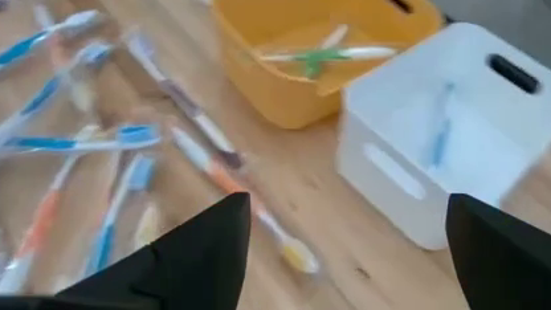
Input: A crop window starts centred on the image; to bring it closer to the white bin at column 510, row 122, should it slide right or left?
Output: right
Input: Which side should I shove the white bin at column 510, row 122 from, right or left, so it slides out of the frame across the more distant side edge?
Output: right
